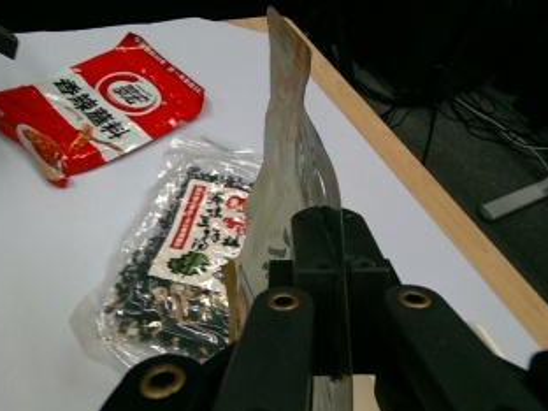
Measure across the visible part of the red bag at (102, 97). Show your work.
Real size ≈ 20.5 cm
Opposite edges: (18, 143), (168, 63)
Apparent size = √((168 − 18)² + (143 − 63)²) = 170 px
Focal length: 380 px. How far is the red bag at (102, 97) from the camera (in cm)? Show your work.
Distance from the camera = focal length × real size ÷ apparent size = 380 × 20.5 ÷ 170 = 45.8 cm
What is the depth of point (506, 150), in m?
1.758
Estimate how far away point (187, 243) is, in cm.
35.4
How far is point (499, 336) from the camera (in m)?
0.401
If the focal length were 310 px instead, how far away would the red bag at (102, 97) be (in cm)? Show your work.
Distance from the camera = focal length × real size ÷ apparent size = 310 × 20.5 ÷ 170 = 37.4 cm
